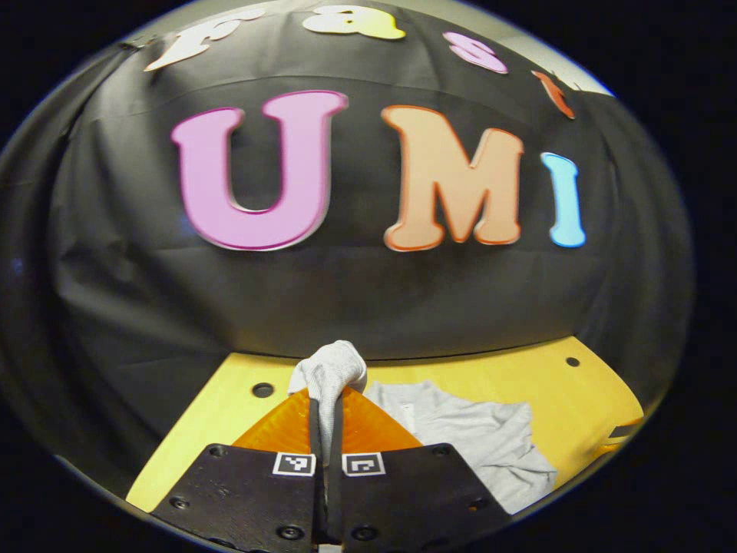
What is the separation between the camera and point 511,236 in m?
0.49

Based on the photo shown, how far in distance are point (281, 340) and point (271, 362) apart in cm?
9.2

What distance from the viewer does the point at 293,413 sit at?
90 millimetres

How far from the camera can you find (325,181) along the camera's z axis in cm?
40.6

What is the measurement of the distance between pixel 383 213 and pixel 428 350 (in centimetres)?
39.5

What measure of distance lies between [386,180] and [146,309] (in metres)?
0.64

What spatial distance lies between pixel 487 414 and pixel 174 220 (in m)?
0.76

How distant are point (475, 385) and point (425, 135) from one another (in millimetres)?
619

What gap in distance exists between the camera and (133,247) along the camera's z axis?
35.4cm

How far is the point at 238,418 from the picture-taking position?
0.36 metres

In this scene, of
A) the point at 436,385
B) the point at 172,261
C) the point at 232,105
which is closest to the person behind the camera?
the point at 232,105

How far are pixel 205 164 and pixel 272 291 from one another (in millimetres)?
325

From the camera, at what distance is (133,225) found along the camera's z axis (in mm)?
337

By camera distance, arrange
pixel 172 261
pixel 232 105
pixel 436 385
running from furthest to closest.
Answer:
pixel 436 385 > pixel 172 261 > pixel 232 105

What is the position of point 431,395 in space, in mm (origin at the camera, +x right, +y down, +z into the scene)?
(140, 275, 441)

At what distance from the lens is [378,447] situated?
67mm

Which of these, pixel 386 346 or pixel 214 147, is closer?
pixel 214 147

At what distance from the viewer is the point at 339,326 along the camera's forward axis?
529 mm

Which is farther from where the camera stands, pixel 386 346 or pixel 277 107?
pixel 386 346

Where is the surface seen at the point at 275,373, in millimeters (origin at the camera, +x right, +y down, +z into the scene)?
(-214, 265, 511)

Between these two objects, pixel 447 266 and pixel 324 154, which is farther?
pixel 447 266

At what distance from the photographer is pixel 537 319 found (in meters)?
0.58

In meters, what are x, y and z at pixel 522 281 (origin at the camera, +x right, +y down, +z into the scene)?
(0.376, 0.012, 0.512)
